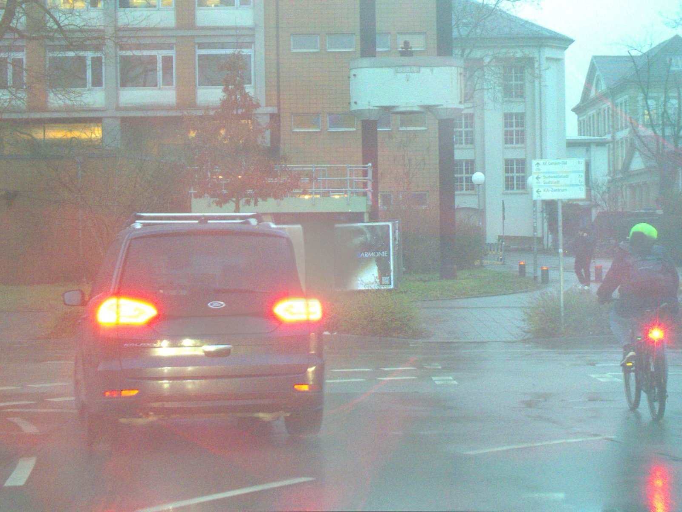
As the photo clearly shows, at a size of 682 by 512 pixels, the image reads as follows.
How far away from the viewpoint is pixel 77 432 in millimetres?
10204

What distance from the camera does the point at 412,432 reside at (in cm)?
1042

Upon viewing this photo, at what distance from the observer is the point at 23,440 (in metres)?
10.3

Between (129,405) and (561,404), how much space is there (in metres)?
3.86

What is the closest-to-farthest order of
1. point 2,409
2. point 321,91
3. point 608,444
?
point 2,409 < point 608,444 < point 321,91

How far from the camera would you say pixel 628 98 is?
39.7 ft

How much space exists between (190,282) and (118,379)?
843 mm

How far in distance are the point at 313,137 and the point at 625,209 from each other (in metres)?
55.0

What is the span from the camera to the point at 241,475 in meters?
10.4

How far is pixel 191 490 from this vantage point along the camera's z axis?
1031 centimetres

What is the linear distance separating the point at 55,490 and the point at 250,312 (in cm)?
181

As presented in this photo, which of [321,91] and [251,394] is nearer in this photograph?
[251,394]

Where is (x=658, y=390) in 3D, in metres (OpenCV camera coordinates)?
(2.67, 1.12, 12.25)

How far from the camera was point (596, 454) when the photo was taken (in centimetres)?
1209

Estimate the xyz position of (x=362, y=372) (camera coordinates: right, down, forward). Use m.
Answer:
(0.15, 0.84, 10.58)

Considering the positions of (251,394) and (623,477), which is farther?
(623,477)

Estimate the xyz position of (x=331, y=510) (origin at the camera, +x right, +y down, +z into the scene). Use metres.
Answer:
(-0.07, 1.81, 10.47)

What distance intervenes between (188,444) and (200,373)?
50cm

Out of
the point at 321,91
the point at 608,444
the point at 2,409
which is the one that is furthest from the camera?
the point at 321,91

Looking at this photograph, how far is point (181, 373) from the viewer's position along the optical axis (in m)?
10.4

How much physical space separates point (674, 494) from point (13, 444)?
5437mm

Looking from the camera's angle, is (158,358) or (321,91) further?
(321,91)

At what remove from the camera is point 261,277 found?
10.5 metres
